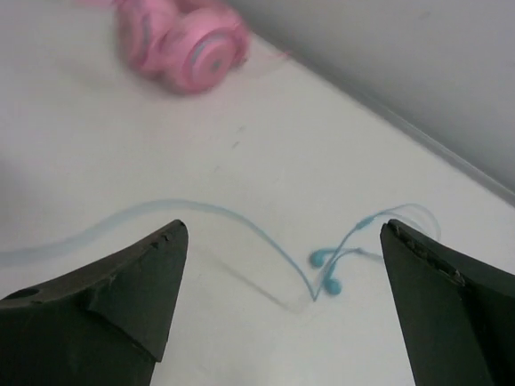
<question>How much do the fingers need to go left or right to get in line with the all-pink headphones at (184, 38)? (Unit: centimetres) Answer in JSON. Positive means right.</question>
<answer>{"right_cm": -11.3}</answer>
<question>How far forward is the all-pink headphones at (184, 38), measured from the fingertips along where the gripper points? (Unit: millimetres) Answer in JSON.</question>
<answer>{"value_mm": 296}</answer>
